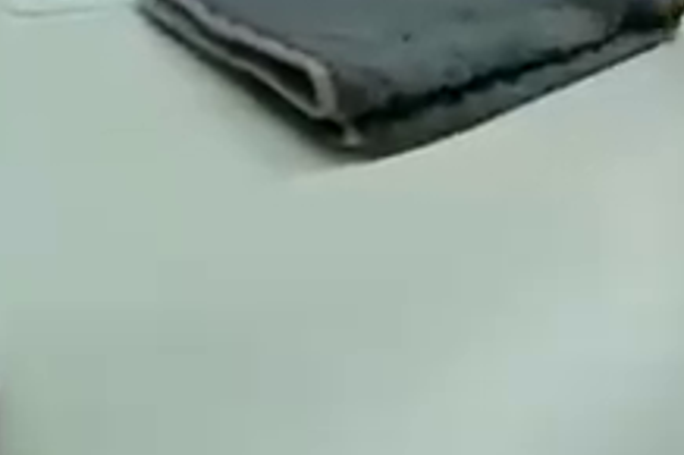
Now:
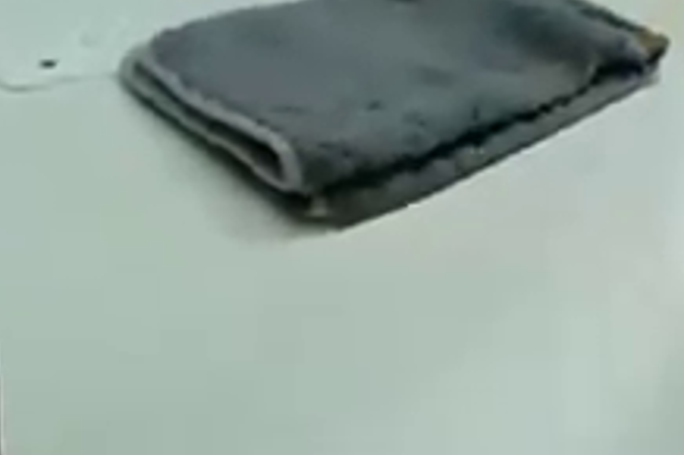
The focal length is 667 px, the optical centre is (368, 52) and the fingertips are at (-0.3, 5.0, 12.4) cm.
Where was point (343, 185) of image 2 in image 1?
[375, 115]
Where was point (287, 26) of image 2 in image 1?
out of view
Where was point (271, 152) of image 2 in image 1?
[304, 76]
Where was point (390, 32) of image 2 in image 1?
out of view
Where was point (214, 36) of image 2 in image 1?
out of view
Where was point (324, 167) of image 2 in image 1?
[358, 95]
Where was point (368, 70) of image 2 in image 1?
[398, 5]
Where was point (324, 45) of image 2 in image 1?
out of view
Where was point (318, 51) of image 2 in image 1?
out of view
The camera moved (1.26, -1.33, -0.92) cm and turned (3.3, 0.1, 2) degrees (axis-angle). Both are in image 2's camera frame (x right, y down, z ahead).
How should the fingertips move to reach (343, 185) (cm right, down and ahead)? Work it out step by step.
Same point in image 1: (375, 115)
Lens distortion: small
Corrected for the turn = (375, 115) rotated by (-3.3, -0.1, -2) degrees = (377, 154)
Parallax in x = 377 - 343 = 34 px
Pixels from centre = 377 - 368 = 9 px
Depth = (focal length * move right - pixels from centre * move ahead) / parallax = (667 * 1.26 - 9 * (-0.92)) / 34 = (840.42 - (-8.28)) / 34 = 848.7 / 34 = 25.0 cm
Right of the camera = (x - centre x) * depth / focal length = (343 - 368) * 25.0 / 667 = -0.9 cm
Down from the camera = (y - centre y) * depth / focal length = (185 - 52) * 25.0 / 667 = 5.0 cm
From the fingertips = (right, down, depth) - fingertips = (-0.9, 5.0, 25.0) - (-0.3, 5.0, 12.4) = (-0.6, 0.0, 12.6) cm
Between the fingers? no
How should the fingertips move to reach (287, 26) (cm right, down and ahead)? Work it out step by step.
Same point in image 1: out of view, so can't triangulate
Estimated depth ≈ 35.5 cm
Right of the camera = (x - centre x) * depth / focal length = (287 - 368) * 35.5 / 667 = -4.3 cm
Down from the camera = (y - centre y) * depth / focal length = (26 - 52) * 35.5 / 667 = -1.4 cm
From the fingertips = (right, down, depth) - fingertips = (-4.3, -1.4, 35.5) - (-0.3, 5.0, 12.4) = (-4.0, -6.4, 23.1) cm
Between the fingers? no
